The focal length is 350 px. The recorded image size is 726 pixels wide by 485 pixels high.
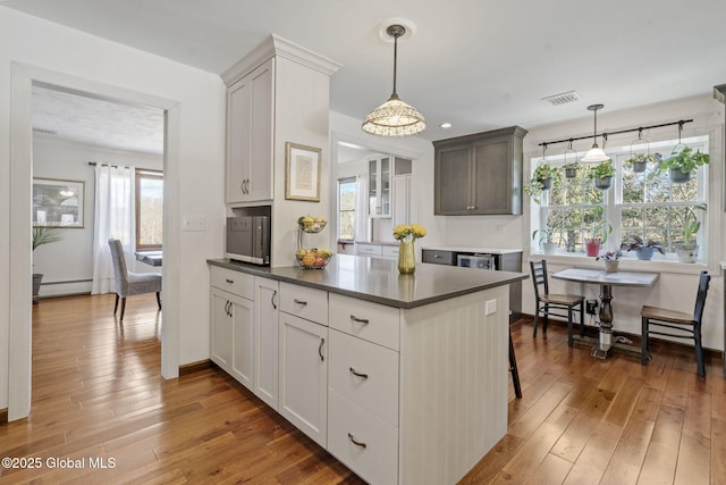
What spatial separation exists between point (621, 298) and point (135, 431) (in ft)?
15.2

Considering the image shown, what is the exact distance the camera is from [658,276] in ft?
11.9

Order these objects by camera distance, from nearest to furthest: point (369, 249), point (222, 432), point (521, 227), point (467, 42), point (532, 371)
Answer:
1. point (222, 432)
2. point (467, 42)
3. point (532, 371)
4. point (521, 227)
5. point (369, 249)

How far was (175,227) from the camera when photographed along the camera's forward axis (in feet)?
8.96

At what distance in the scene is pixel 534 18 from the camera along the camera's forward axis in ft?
7.04

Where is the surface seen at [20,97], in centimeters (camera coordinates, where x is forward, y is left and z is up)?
(211, 208, 88)

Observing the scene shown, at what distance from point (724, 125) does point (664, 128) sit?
441 millimetres

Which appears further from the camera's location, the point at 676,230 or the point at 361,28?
the point at 676,230

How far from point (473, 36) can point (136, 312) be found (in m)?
5.00

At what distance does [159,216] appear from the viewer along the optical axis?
6539mm

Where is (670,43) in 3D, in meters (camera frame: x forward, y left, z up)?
(2.42, -2.14, 1.38)

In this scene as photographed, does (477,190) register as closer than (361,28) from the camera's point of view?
No

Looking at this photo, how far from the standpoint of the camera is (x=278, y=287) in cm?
209

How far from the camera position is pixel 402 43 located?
2445 mm

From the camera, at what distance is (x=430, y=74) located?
2930 mm

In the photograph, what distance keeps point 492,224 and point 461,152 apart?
1.10 m

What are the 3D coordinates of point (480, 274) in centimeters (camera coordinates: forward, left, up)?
(213, -72, -19)

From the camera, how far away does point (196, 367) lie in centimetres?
287

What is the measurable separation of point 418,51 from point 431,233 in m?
3.04

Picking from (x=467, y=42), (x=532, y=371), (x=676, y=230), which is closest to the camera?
(x=467, y=42)

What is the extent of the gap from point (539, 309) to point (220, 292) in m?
3.54

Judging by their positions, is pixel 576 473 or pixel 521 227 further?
pixel 521 227

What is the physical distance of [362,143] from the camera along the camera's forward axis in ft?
13.5
